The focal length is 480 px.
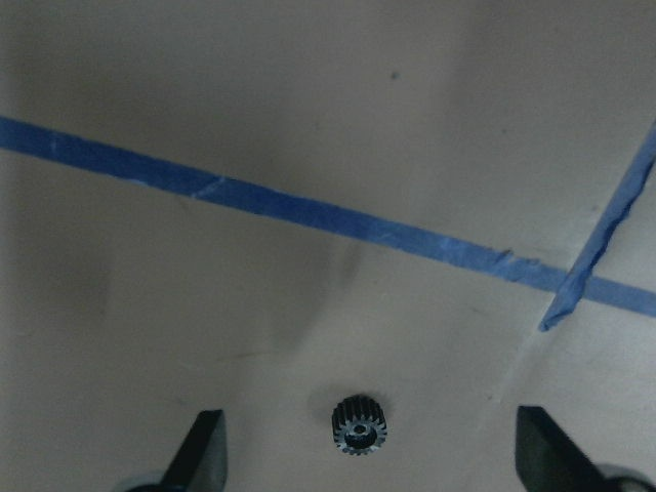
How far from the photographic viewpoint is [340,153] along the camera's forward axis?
15.4cm

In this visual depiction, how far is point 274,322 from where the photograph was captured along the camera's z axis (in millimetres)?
177

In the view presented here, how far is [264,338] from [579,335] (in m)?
0.126

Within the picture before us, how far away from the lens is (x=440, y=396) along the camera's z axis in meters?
0.199

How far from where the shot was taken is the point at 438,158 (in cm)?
15.7

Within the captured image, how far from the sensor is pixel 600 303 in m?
0.186

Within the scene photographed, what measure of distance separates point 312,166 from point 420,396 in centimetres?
10.7

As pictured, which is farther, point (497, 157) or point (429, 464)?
point (429, 464)

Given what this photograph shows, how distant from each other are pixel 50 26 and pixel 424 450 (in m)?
0.209

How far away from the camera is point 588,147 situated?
0.524 ft

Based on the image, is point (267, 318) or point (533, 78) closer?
point (533, 78)

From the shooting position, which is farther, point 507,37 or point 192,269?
point 192,269

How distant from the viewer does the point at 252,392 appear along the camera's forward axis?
0.623ft

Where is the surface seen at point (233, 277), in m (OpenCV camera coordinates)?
(-0.035, 0.010, 0.169)

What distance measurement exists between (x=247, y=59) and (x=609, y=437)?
222 millimetres

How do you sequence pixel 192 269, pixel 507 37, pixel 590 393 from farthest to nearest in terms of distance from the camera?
1. pixel 590 393
2. pixel 192 269
3. pixel 507 37

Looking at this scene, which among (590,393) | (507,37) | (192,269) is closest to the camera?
(507,37)

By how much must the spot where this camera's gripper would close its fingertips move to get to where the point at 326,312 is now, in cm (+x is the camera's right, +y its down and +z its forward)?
(-1.4, -3.3, 1.7)

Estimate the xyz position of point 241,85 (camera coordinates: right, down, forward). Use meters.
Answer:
(-0.027, -0.049, 0.143)

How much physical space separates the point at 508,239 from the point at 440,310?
0.036 meters

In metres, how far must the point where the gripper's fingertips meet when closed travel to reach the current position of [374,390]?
0.035

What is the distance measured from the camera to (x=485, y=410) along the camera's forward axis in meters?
0.204

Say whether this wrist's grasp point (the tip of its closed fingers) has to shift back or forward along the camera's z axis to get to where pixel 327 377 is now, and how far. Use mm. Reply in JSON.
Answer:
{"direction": "forward", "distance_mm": 30}

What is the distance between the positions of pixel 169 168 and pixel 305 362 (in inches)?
3.49

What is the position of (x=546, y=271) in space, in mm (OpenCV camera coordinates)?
(81, 9, 178)

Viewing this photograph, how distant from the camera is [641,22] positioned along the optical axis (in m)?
0.145

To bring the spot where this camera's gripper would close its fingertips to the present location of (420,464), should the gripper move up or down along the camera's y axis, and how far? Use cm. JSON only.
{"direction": "down", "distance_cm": 4.0}
